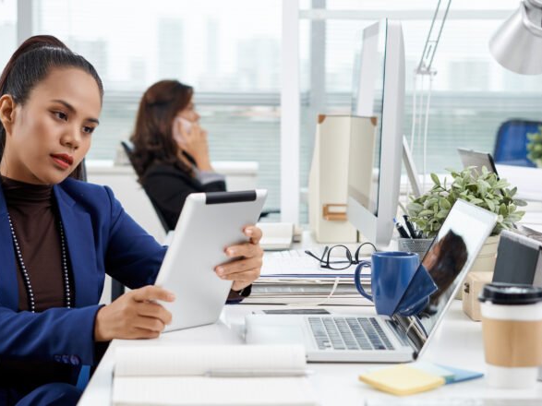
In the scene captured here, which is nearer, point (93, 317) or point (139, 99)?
point (93, 317)

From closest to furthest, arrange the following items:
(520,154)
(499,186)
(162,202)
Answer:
(499,186)
(162,202)
(520,154)

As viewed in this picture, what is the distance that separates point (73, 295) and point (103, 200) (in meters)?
0.20

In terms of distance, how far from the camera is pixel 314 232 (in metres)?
2.50

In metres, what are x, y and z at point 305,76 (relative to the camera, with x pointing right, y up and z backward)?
(0.17, 0.64, -4.12)

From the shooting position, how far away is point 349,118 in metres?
2.30

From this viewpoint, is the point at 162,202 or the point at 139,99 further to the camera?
the point at 139,99

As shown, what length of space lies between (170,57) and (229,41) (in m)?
0.34

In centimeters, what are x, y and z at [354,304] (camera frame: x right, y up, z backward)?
(15, -19, -148)

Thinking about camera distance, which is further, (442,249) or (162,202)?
(162,202)

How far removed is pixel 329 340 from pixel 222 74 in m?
3.58

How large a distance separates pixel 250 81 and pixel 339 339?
354 centimetres

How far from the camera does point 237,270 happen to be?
1.30 metres

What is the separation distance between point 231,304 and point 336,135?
3.02 ft

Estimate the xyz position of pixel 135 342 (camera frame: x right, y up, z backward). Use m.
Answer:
(-0.20, -0.20, -1.18)

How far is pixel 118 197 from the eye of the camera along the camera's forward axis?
4.21 metres

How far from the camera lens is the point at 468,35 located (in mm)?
4042

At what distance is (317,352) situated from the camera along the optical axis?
1104mm

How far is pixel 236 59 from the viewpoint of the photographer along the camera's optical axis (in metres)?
4.58

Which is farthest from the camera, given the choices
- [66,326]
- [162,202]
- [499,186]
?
[162,202]

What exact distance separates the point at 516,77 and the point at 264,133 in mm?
1395

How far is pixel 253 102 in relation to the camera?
15.1 feet

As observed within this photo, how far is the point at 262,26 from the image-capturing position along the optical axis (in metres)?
4.56
